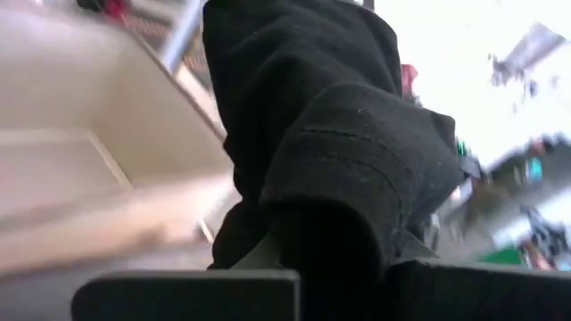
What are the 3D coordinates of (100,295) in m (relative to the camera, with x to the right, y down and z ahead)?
(-0.023, 0.016, 0.035)

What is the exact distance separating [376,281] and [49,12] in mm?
439

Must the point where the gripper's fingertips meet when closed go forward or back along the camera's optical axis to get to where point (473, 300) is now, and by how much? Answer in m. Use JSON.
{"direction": "back", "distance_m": 0.074}

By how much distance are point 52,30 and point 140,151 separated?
0.173 m

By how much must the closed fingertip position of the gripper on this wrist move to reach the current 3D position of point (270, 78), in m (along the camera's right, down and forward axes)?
(-0.018, -0.055, 0.018)

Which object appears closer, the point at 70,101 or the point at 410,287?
the point at 410,287

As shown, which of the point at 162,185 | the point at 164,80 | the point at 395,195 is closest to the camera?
the point at 395,195

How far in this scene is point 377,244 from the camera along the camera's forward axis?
0.068 meters

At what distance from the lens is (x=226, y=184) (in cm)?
35.4

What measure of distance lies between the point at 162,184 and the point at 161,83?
17.6 cm

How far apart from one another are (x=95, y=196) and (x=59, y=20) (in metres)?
0.264

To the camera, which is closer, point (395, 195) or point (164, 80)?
point (395, 195)

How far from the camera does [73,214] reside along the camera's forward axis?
8.23 inches

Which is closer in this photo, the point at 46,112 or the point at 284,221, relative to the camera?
the point at 284,221

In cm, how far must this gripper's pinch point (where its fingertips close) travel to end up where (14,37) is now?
40.7

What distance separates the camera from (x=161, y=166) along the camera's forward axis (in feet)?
1.319

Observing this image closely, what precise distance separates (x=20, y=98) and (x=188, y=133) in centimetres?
21.8

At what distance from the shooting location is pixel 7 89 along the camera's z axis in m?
0.348

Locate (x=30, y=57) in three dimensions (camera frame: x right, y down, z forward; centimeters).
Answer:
(-30.8, -12.5, 34.1)

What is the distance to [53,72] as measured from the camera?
37.2 cm

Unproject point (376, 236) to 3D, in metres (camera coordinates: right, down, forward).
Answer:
(0.022, 0.019, 0.072)

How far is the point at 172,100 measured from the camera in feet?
1.230

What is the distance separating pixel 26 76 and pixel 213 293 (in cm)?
46.1

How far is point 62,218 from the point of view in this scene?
204 mm

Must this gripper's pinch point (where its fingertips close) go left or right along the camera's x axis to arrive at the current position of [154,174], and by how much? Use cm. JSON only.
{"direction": "left", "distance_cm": 20.1}

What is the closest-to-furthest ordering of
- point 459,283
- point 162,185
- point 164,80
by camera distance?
1. point 459,283
2. point 162,185
3. point 164,80

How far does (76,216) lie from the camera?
212 mm
